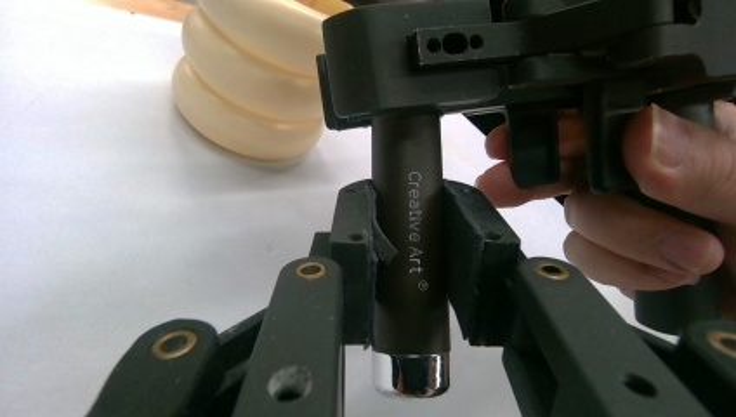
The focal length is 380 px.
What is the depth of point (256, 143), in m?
0.23
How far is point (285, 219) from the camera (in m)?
0.22
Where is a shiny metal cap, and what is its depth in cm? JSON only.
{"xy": [410, 376], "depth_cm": 8.4}
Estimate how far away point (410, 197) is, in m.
0.09
